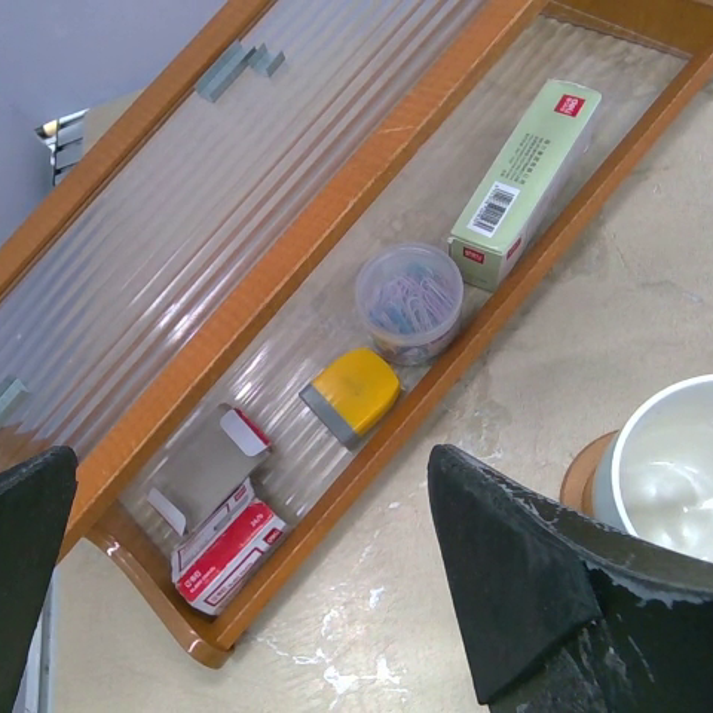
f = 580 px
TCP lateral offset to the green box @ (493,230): 0.126 m to the right
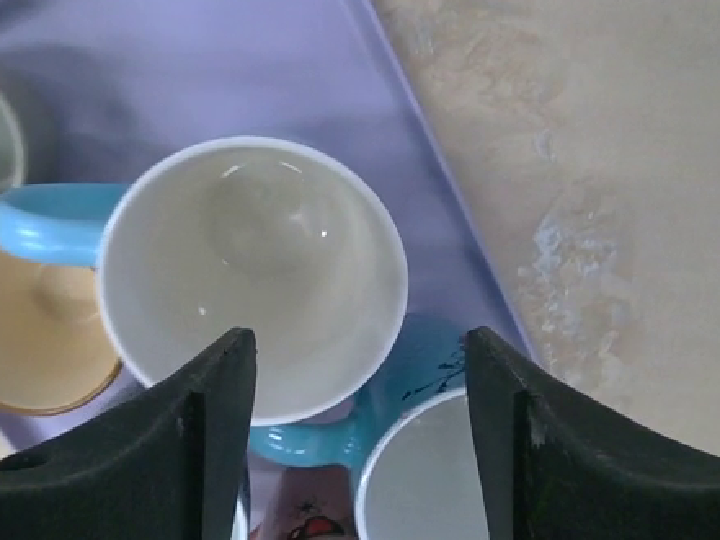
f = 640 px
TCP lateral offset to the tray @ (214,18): 0.057 m to the left
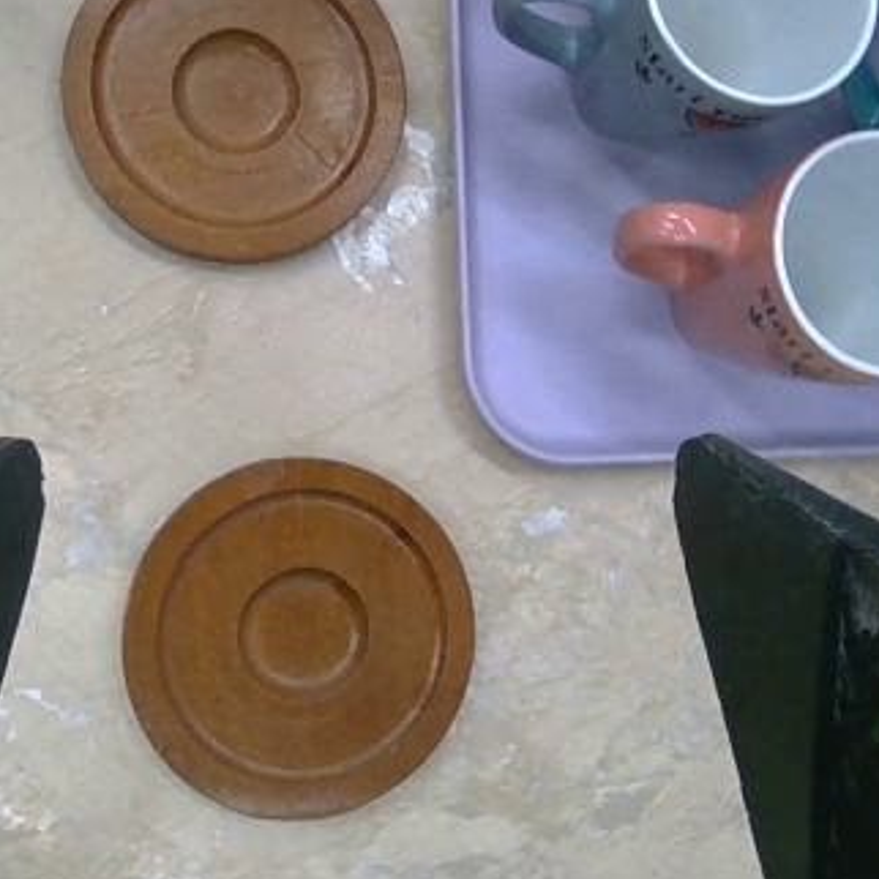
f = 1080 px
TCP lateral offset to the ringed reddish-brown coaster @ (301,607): 0.019 m to the left
